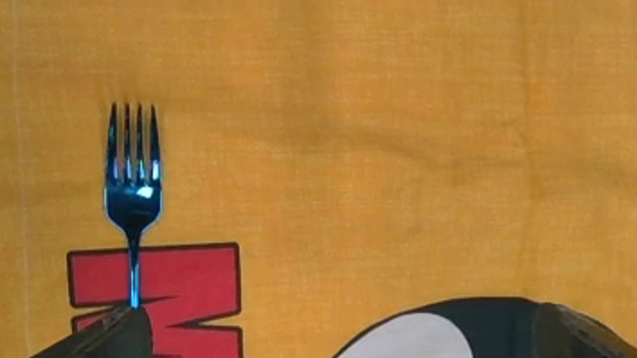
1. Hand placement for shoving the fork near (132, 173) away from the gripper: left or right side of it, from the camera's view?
Right
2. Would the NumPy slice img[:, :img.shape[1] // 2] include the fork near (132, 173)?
Yes
